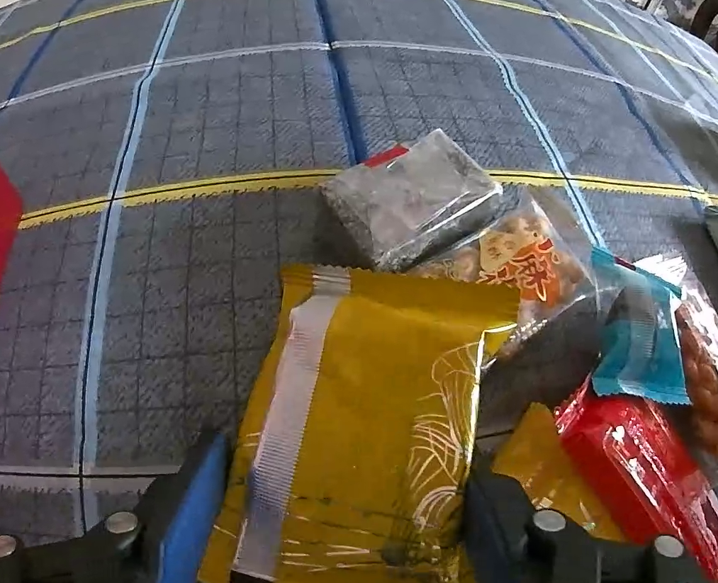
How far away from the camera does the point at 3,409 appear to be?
11.0 cm

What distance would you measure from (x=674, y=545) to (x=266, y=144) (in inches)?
7.58

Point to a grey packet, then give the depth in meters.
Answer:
(408,196), 0.136 meters

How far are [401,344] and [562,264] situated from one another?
0.074 meters

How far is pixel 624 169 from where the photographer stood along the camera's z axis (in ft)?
0.675

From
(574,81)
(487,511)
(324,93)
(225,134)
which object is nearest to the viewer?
(487,511)

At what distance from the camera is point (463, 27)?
259mm

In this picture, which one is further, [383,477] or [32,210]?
[32,210]

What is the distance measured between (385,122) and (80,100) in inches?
6.52

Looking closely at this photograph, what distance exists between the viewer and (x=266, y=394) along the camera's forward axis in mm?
109

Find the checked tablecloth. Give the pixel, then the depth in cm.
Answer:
(231,91), 19.4 cm

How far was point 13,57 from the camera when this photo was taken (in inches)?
8.47

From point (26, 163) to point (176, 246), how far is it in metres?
0.110

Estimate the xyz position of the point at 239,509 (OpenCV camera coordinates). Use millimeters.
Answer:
(-29, 54, 95)

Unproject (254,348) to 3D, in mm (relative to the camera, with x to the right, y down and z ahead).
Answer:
(-33, 18, 133)

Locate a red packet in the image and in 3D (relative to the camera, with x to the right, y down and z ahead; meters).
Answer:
(636, 466), at (0.082, 0.049, 0.101)

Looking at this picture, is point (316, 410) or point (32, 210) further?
point (32, 210)

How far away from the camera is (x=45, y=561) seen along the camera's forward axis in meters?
0.056

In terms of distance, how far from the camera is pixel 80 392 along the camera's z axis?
0.389ft

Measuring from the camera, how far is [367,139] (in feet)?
0.607

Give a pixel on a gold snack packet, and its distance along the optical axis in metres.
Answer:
(359, 409), 0.103 metres
